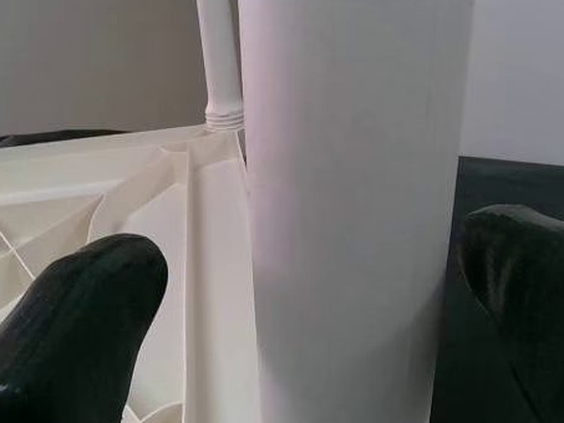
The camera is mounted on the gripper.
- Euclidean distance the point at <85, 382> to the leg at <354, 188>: 0.047 metres
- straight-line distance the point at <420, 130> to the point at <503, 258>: 0.026 metres
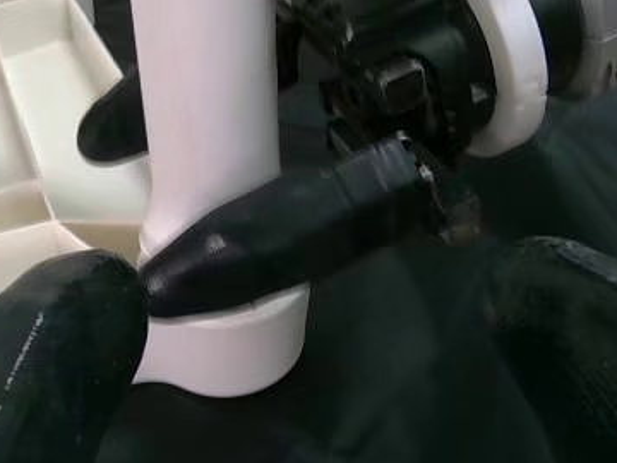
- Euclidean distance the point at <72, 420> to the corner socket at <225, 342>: 0.112 metres
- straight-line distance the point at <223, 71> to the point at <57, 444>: 0.095 metres
